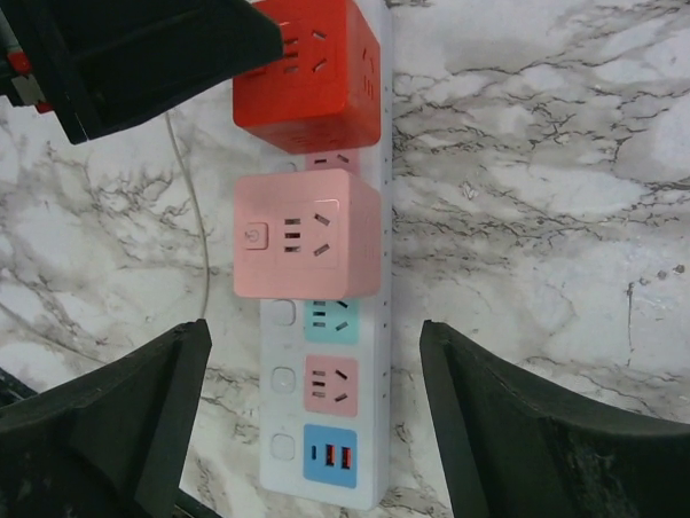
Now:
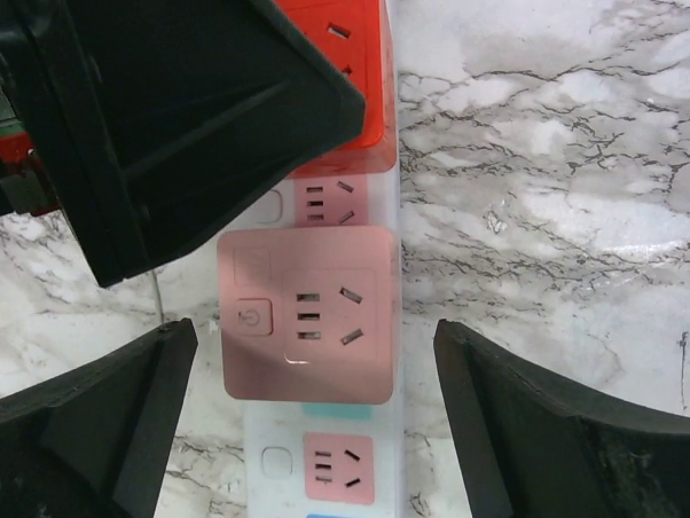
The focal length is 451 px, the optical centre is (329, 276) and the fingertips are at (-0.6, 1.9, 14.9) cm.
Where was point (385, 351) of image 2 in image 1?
[344, 260]
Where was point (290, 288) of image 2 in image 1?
[281, 215]
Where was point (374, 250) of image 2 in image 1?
[338, 185]
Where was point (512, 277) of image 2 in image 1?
[483, 236]
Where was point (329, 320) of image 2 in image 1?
[306, 237]
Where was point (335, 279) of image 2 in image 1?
[311, 207]
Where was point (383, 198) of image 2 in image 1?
[371, 166]
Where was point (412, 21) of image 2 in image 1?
[406, 32]
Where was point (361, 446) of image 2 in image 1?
[349, 367]
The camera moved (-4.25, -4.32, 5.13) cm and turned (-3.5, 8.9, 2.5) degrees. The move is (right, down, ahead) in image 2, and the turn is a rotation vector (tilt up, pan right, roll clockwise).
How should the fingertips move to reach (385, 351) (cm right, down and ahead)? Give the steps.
Match in image 1: (344, 260)
Lens distortion: small
Without the rotation = (344, 260) rotated by (3.5, -8.9, -2.5) degrees = (272, 233)
Disparity in y = 233 - 351 = -118 px
Pixels from centre = 233 - 276 = -43 px
Depth = (focal length * move down - pixels from centre * move ahead) / disparity = (451 * (-4.32) - (-43) * 5.13) / (-118) = (-1948.32 - (-220.59)) / (-118) = -1727.73 / (-118) = 14.6 cm
Right of the camera = (x - centre x) * depth / focal length = (385 - 329) * 14.6 / 451 = 1.8 cm
Down from the camera = (y - centre y) * depth / focal length = (351 - 276) * 14.6 / 451 = 2.4 cm
From the fingertips = (right, down, depth) - fingertips = (1.8, 2.4, 14.6) - (-0.6, 1.9, 14.9) = (2.4, 0.5, -0.3) cm
Would the fingertips close on that exact spot? maybe
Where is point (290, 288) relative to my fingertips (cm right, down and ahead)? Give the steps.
Match in image 1: (281, 215)
Lens distortion: small
Without the rotation = (281, 215) rotated by (3.5, -8.9, -2.5) degrees = (204, 188)
Disparity in y = 188 - 288 = -100 px
Pixels from centre = 188 - 276 = -88 px
Depth = (focal length * move down - pixels from centre * move ahead) / disparity = (451 * (-4.32) - (-88) * 5.13) / (-100) = (-1948.32 - (-451.44)) / (-100) = -1496.88 / (-100) = 15.0 cm
Right of the camera = (x - centre x) * depth / focal length = (290 - 329) * 15.0 / 451 = -1.3 cm
Down from the camera = (y - centre y) * depth / focal length = (288 - 276) * 15.0 / 451 = 0.4 cm
From the fingertips = (right, down, depth) - fingertips = (-1.3, 0.4, 15.0) - (-0.6, 1.9, 14.9) = (-0.7, -1.5, 0.1) cm
Would the fingertips close on that exact spot? maybe
